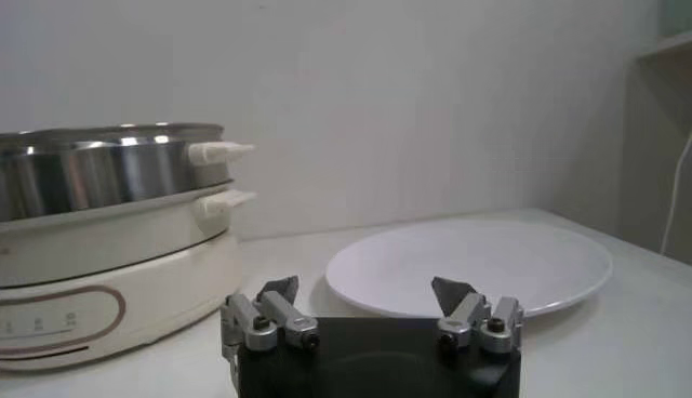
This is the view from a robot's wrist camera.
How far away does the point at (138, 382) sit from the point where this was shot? about 0.295 m
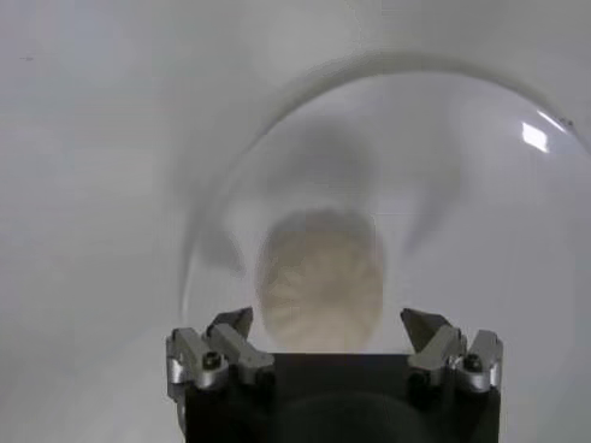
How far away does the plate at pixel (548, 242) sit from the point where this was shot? about 0.289 m
